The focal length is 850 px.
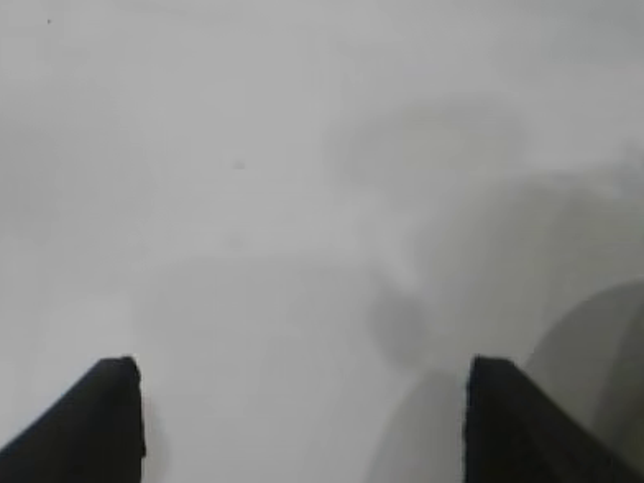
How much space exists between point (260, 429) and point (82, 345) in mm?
62

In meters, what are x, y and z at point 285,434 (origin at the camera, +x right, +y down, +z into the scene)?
(-0.012, 0.062, 0.275)

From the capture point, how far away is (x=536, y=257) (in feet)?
1.17

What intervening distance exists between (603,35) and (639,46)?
0.084ft

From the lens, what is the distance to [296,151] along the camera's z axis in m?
0.32

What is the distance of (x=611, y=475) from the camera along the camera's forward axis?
0.292ft

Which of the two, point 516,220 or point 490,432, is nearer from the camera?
point 490,432

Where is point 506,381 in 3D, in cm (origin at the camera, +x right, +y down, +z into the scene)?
(2.4, 1.8, 11.0)

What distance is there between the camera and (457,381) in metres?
0.32

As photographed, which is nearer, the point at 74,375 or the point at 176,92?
the point at 74,375

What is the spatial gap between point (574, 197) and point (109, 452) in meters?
0.31

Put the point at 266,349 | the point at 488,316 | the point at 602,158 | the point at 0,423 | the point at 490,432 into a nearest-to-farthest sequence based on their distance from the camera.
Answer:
the point at 490,432, the point at 0,423, the point at 266,349, the point at 488,316, the point at 602,158

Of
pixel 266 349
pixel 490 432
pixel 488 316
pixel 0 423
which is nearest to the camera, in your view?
pixel 490 432

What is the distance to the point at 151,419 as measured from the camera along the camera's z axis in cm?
25.6

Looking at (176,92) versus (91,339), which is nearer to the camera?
(91,339)

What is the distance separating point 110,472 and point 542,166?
308mm

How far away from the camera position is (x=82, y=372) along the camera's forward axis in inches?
9.87

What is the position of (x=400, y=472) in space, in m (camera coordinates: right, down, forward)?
(0.026, 0.078, 0.291)

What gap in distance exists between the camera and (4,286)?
0.25 m

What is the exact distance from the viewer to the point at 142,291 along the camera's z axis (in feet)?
0.88

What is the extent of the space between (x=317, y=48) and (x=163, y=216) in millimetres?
104

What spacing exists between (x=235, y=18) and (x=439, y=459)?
7.08 inches

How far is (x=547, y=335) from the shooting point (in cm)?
34.4
